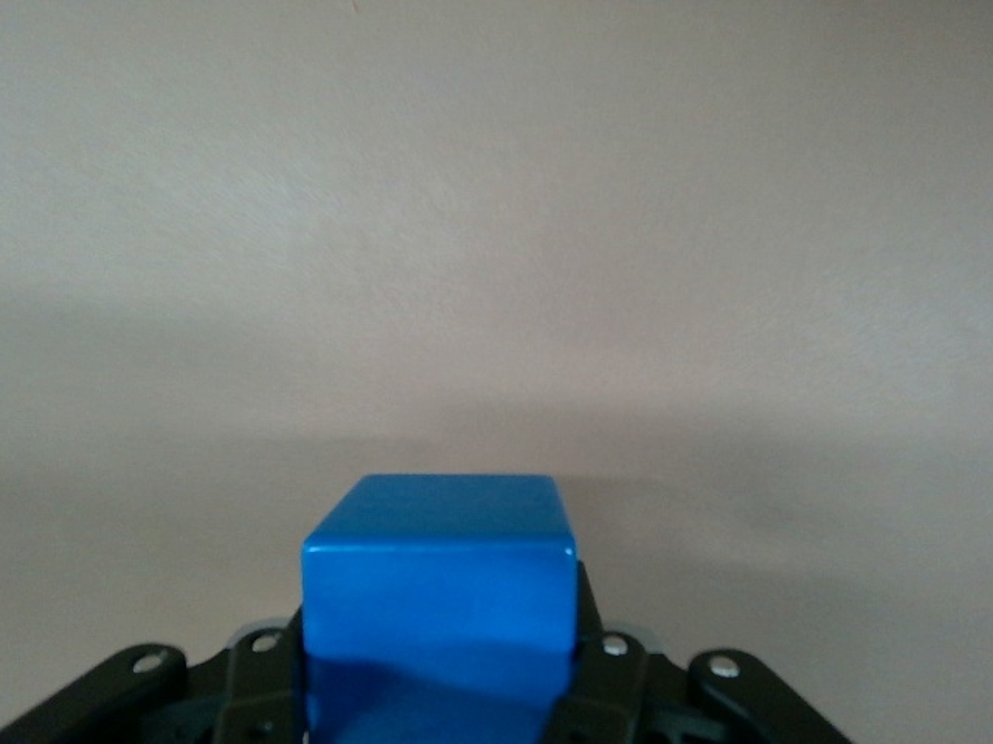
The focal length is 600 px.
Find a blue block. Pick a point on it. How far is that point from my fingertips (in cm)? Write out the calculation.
Where the fingertips would meet: pixel (460, 592), depth ≈ 16.4 cm
Blue block: pixel (439, 577), depth ≈ 10.6 cm
Forward = object depth - fingertip depth = 10.6 - 16.4 = -5.8 cm
Right of the fingertips ≈ 0.0 cm
Down from the fingertips ≈ -2.4 cm
Straight-line distance = √(forward² + right² + down²) = √((-5.8)² + 0.0² + (-2.4)²) = 6.3 cm
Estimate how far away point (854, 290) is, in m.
0.209
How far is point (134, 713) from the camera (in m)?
0.099
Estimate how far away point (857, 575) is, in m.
0.218
